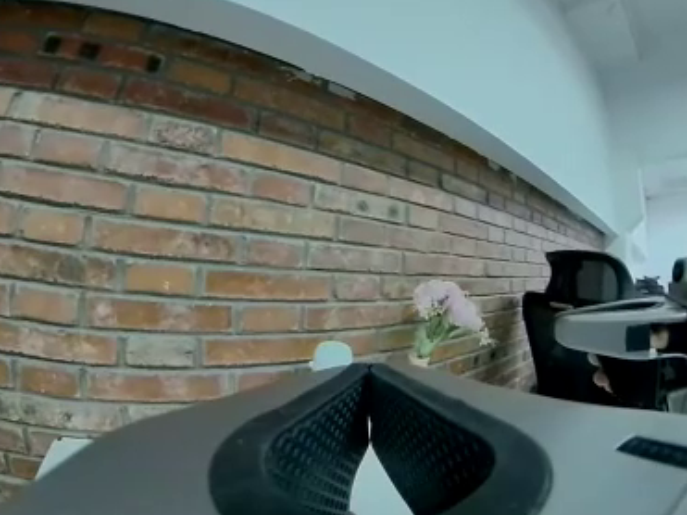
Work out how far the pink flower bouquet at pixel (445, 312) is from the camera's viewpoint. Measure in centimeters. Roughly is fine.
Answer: 54 cm
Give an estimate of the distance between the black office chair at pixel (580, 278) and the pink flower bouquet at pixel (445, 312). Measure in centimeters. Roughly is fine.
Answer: 48 cm
